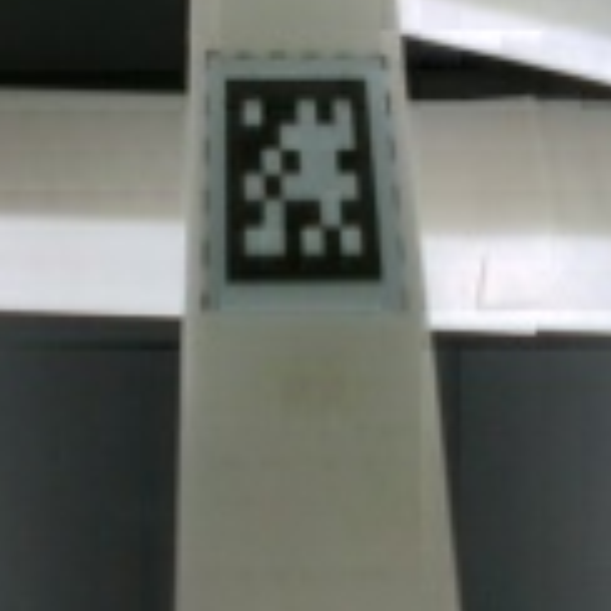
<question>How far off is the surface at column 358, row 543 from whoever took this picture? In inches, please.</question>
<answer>Its depth is about 3.5 in.</answer>
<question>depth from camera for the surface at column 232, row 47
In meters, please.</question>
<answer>Around 0.113 m.</answer>
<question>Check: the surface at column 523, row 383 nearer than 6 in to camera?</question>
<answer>No</answer>
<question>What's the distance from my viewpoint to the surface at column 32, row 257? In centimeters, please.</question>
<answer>Around 20.7 cm.</answer>
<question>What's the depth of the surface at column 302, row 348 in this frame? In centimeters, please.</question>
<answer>Maybe 9.8 cm.</answer>
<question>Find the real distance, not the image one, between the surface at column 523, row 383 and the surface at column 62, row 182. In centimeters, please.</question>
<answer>It's about 15.4 cm.</answer>
